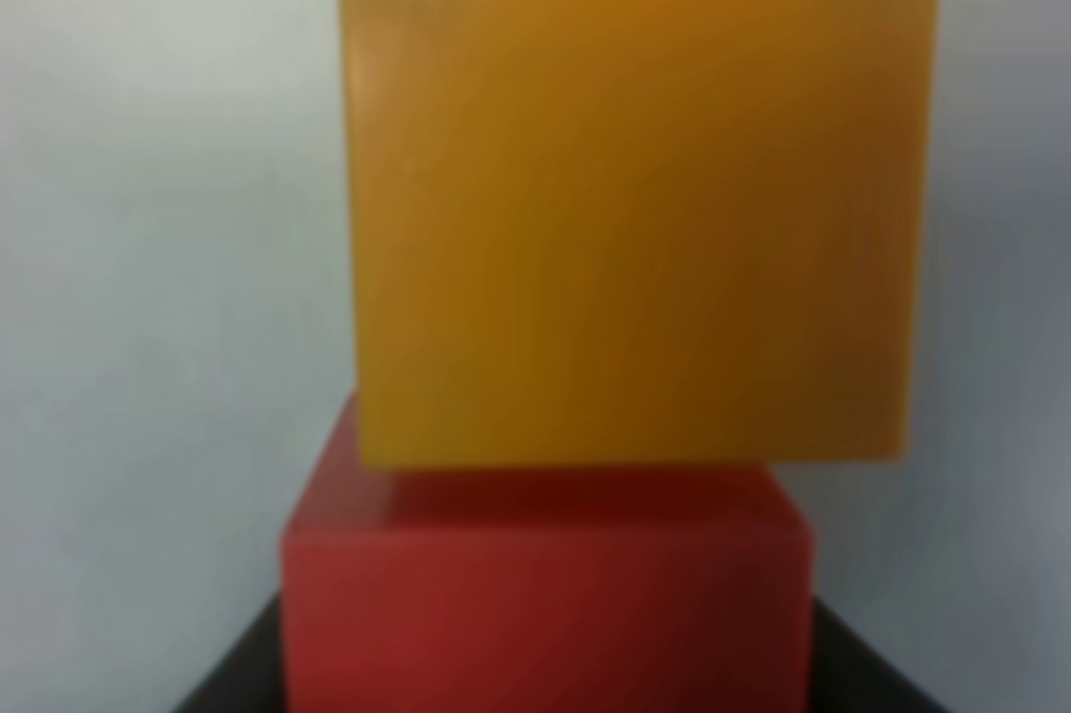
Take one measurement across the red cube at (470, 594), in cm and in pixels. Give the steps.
Real size ≈ 4.2 cm
Edges: (282, 594), (810, 594)
Size in pixels = 810 − 282 = 528 px
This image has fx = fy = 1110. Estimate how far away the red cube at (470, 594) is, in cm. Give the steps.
Distance from the camera = focal length × real size ÷ size in pixels = 1110 × 4.2 ÷ 528 = 8.8 cm
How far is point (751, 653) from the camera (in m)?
0.090
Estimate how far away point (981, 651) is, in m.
0.132
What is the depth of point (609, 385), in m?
0.081
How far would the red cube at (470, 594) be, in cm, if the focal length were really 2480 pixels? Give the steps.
Distance from the camera = focal length × real size ÷ size in pixels = 2480 × 4.2 ÷ 528 = 19.7 cm
